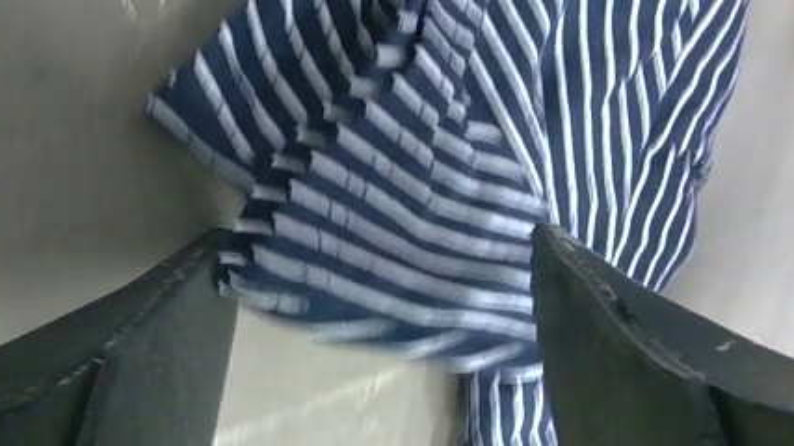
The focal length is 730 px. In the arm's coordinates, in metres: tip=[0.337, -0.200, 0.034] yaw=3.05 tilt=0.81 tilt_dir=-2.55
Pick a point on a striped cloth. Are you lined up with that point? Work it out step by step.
Striped cloth: at (504, 47)
Going straight down, the gripper lands at: (380, 243)
Gap right in the image ≈ 0.041 m
Gap up in the image ≈ 0.033 m
Image right, in the arm's axes = (cos(yaw), sin(yaw)) = (cos(3.05), sin(3.05)) = (-0.996, 0.091)
Image up, in the arm's axes = (-sin(yaw), cos(yaw)) = (-0.091, -0.996)
Move = gap right × image right + gap up × image up = 0.041 × (-0.996, 0.091) + 0.033 × (-0.091, -0.996) = (-0.044, -0.029) m
Goal = tip + move = (0.337, -0.200) + (-0.044, -0.029) = (0.293, -0.229) m
Length of the move = √((-0.044)² + (-0.029)²) = 0.053 m
Lined up (within 0.02 m)? 0.053 ≥ 0.02, so no
